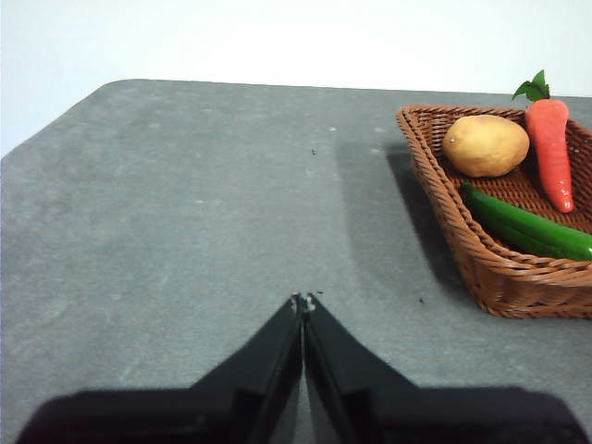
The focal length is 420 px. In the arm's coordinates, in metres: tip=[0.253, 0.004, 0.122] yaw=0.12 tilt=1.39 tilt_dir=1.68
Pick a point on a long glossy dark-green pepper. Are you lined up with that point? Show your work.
Long glossy dark-green pepper: at (527, 227)
Going straight down, the gripper lands: below the image
Gap right in the image ~ 0.174 m
Gap up in the image ~ 0.171 m
Image right, in the arm's axes = (cos(yaw), sin(yaw)) = (cos(0.12), sin(0.12)) = (0.993, 0.120)
Image up, in the arm's axes = (-sin(yaw), cos(yaw)) = (-0.120, 0.993)
Move = gap right * image right + gap up * image up = 0.174 * (0.993, 0.120) + 0.171 * (-0.120, 0.993) = (0.152, 0.191) m
Target = tip + move = (0.253, 0.004) + (0.152, 0.191) = (0.405, 0.195) m
Distance to move = sqrt(0.152**2 + 0.191**2) = 0.244 m
Lined up (within 0.02 m)? 0.244 >= 0.02, so no
